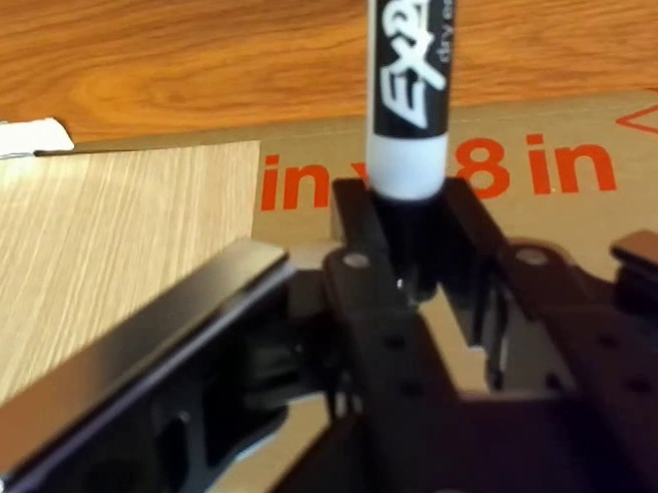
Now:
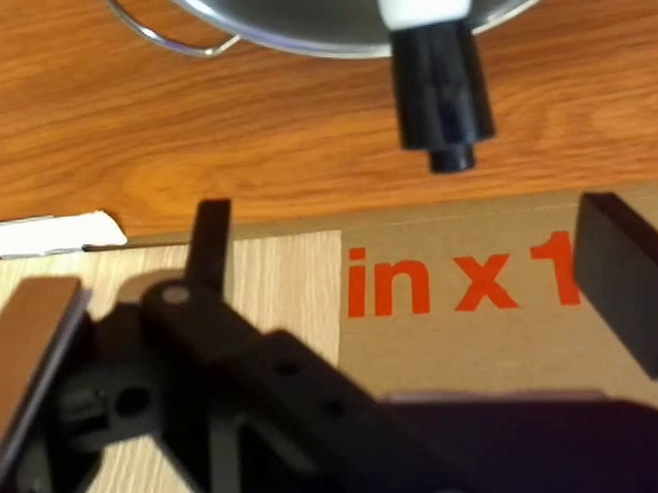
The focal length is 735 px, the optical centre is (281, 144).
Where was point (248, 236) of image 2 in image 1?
[181, 145]
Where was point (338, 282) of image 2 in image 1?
[254, 182]
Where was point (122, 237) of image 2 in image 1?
[69, 143]
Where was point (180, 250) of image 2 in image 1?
[123, 156]
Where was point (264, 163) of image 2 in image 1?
[193, 78]
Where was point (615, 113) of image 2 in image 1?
[479, 42]
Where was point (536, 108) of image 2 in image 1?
hidden
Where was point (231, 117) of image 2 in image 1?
[164, 35]
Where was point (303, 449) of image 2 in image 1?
on the gripper
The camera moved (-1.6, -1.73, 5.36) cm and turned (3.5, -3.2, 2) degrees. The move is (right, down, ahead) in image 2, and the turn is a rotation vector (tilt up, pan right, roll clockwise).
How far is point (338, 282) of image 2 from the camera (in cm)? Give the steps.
Same point in image 1: (254, 182)
Lens distortion: small
With the camera's turn undone = (254, 182) rotated by (-3.5, 3.2, -2) degrees = (297, 227)
Shift in y = 227 - 282 = -55 px
Pixels from centre = 227 - 144 = 83 px
Depth = (focal length × move down - pixels from centre × move ahead) / shift = (735 × (-1.73) - 83 × 5.36) / (-55) = (-1271.55 - 444.88) / (-55) = -1716.43 / (-55) = 31.2 cm
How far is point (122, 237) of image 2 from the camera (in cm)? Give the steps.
Same point in image 1: (69, 143)
Lens distortion: small
With the camera's turn undone = (69, 143) rotated by (-3.5, 3.2, -2) degrees = (113, 194)
Shift in y = 194 - 237 = -43 px
Pixels from centre = 194 - 144 = 50 px
Depth = (focal length × move down - pixels from centre × move ahead) / shift = (735 × (-1.73) - 50 × 5.36) / (-43) = (-1271.55 - 268) / (-43) = -1539.55 / (-43) = 35.8 cm
